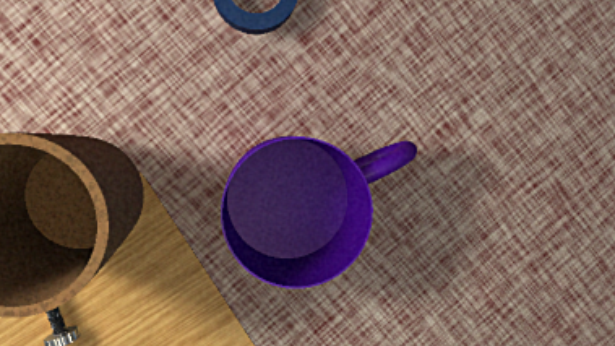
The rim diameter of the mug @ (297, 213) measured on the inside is 2.9 inches.
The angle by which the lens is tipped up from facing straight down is 8 deg.
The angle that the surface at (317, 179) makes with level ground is 0 deg.
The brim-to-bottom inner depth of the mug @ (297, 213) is 2.4 inches.
